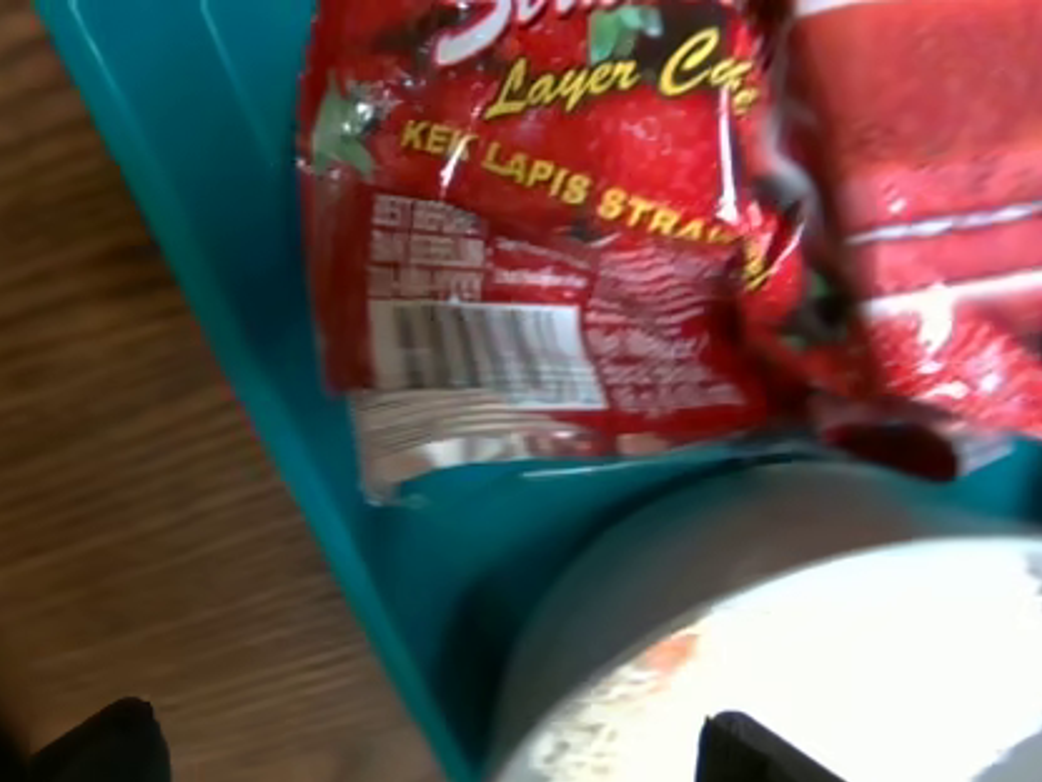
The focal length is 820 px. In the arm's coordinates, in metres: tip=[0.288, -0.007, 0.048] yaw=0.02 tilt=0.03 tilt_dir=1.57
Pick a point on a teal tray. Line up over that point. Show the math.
Teal tray: at (449, 560)
Spot straight below the gripper: (428, 527)
Error right in the image ≈ 0.004 m
Error up in the image ≈ -0.008 m
Image right, in the arm's axes = (cos(yaw), sin(yaw)) = (cos(0.02), sin(0.02)) = (1.000, 0.020)
Image up, in the arm's axes = (-sin(yaw), cos(yaw)) = (-0.020, 1.000)
Move = error right · image right + error up · image up = 0.004 · (1.000, 0.020) + (-0.008) · (-0.020, 1.000) = (0.004, -0.008) m
Target = tip + move = (0.288, -0.007) + (0.004, -0.008) = (0.292, -0.015) m
Distance to move = √(0.004² + (-0.008)²) = 0.009 m
Lined up to begin with (within 0.02 m)? 0.009 < 0.02, so yes
